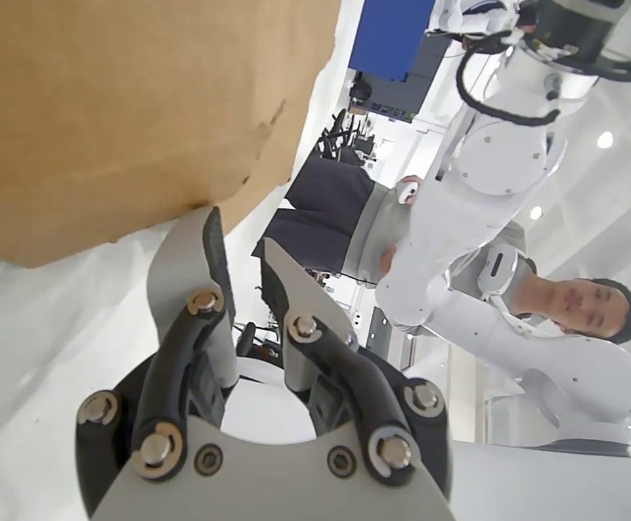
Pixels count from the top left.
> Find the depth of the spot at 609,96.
523.5cm.
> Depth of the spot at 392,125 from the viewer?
653.5cm.
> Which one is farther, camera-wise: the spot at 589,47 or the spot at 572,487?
The spot at 572,487.
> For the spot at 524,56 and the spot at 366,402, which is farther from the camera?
The spot at 524,56.
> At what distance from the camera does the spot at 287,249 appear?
100.2cm.
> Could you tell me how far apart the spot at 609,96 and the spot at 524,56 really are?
726.2cm.
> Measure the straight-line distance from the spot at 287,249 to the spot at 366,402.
93.9cm.
